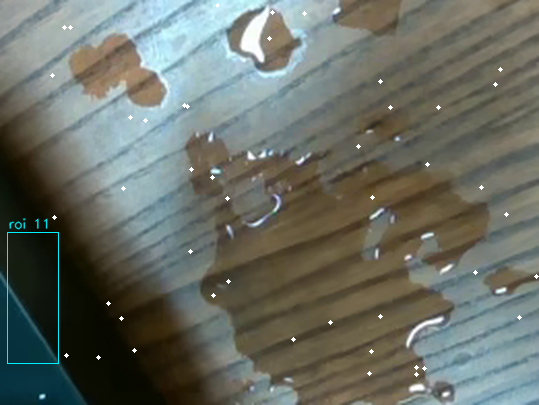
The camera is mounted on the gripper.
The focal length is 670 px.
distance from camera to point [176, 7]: 0.175 meters
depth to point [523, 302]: 0.190 meters
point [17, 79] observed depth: 0.184 meters
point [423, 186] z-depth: 0.183 meters
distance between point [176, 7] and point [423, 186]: 0.082 meters
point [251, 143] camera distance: 0.184 meters
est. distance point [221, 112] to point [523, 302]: 0.100 meters
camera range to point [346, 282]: 0.192 meters
